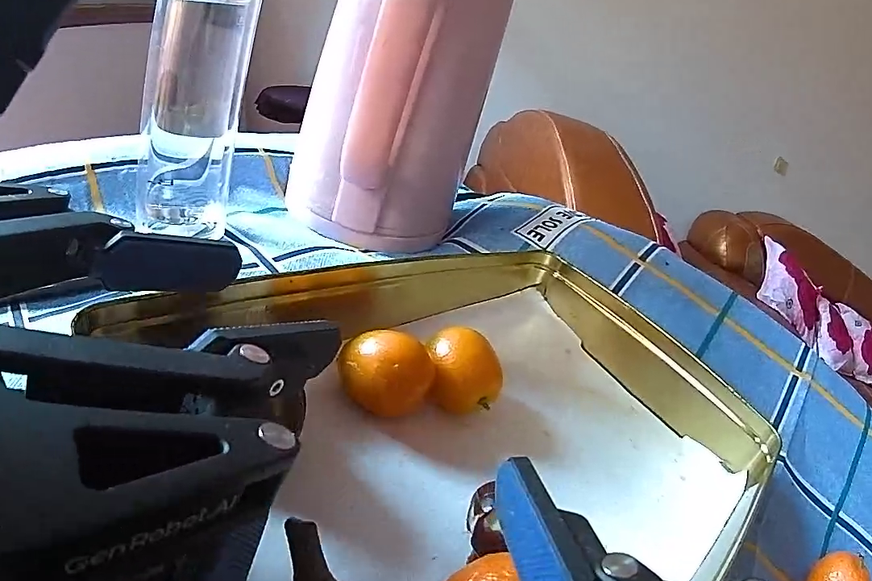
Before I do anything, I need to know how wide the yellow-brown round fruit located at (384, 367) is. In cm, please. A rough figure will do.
4 cm or so.

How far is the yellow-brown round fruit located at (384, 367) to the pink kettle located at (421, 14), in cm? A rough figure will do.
My estimate is 19 cm.

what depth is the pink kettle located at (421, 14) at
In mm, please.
It's about 223 mm away.

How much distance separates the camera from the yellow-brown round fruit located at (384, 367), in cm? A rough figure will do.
It's about 20 cm away.

